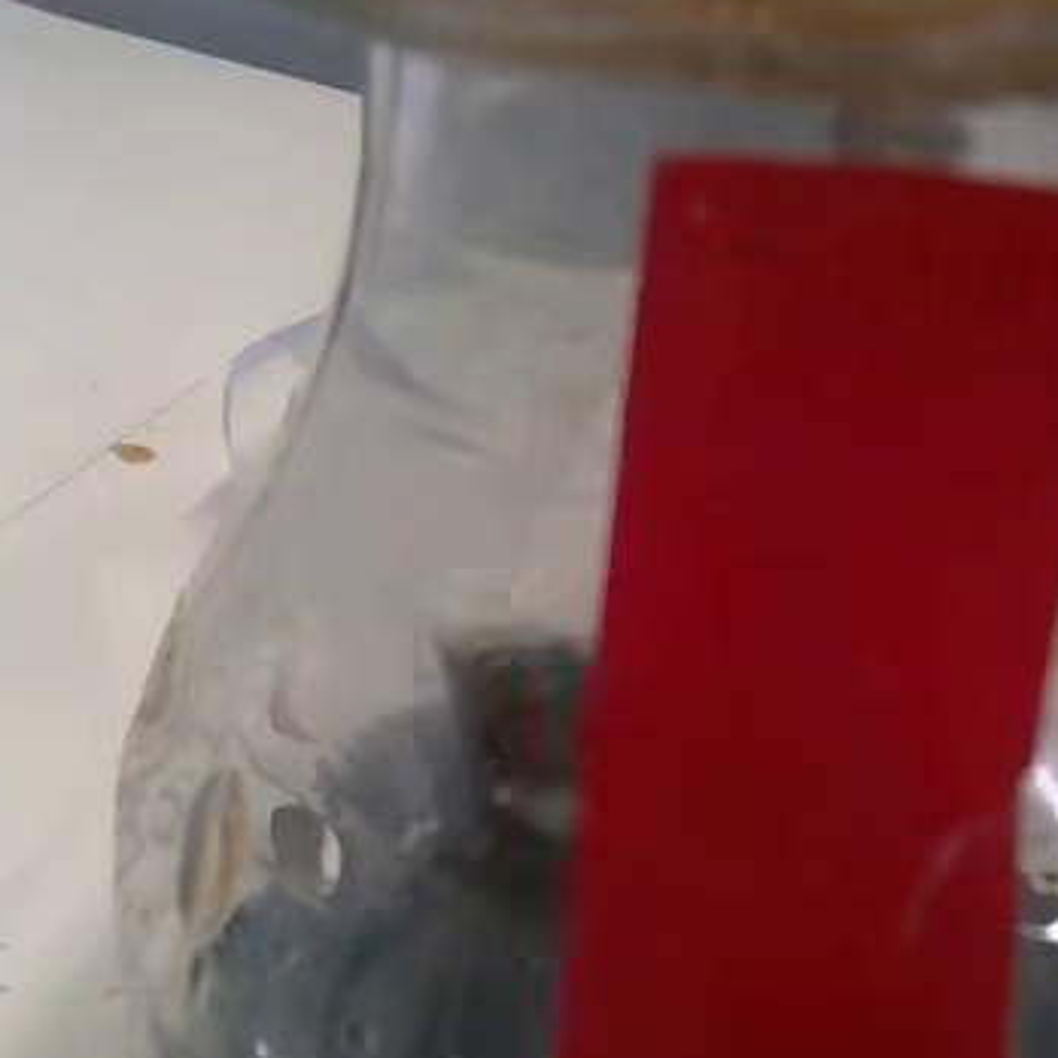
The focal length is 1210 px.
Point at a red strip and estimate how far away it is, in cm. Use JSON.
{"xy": [880, 360], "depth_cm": 6.9}
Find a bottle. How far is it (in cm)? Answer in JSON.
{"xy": [731, 861], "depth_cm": 6.9}
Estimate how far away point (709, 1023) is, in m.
0.069
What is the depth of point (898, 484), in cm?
6.9
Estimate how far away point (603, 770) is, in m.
0.072
